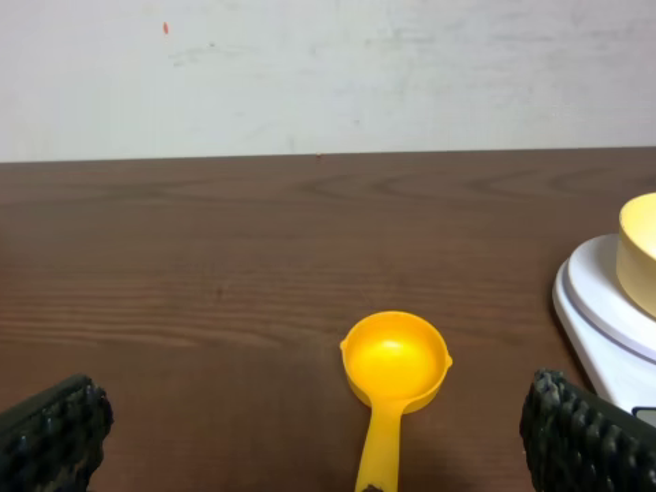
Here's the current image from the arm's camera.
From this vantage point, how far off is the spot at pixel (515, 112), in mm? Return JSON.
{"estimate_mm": 584}
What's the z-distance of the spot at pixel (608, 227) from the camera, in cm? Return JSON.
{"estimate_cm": 42.9}
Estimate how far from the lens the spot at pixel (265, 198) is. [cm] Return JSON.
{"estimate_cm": 51.3}
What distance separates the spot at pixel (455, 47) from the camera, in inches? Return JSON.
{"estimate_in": 21.2}
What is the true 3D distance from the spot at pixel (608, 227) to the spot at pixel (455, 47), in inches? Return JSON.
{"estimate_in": 10.8}
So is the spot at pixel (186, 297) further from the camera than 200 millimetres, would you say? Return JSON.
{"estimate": true}
